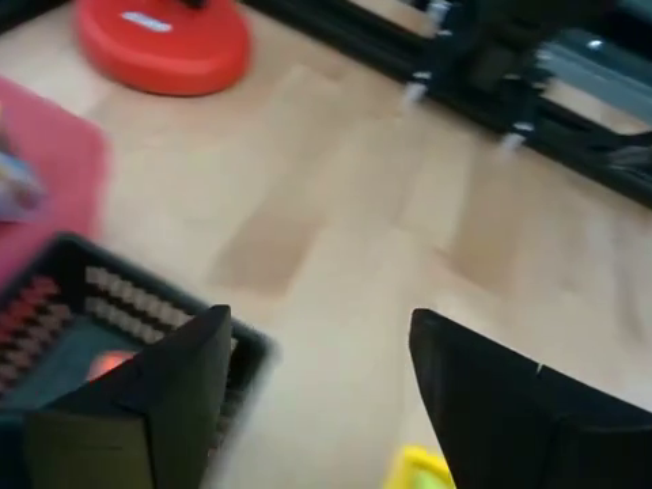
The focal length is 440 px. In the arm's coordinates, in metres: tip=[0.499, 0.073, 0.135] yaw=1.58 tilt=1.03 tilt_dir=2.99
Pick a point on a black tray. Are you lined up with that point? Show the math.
Black tray: at (44, 338)
Going straight down, the gripper lands at: (225, 456)
Offset right in the image ≈ -0.096 m
Offset up in the image ≈ 0.045 m
Image right, in the arm's axes = (cos(yaw), sin(yaw)) = (cos(1.58), sin(1.58)) = (-0.009, 1.000)
Image up, in the arm's axes = (-sin(yaw), cos(yaw)) = (-1.000, -0.009)
Move = offset right * image right + offset up * image up = -0.096 * (-0.009, 1.000) + 0.045 * (-1.000, -0.009) = (-0.044, -0.096) m
New position = tip + move = (0.499, 0.073) + (-0.044, -0.096) = (0.455, -0.023) m
Distance to move = sqrt((-0.044)^2 + (-0.096)^2) = 0.106 m
Lined up (within 0.02 m)? 0.106 >= 0.02, so no
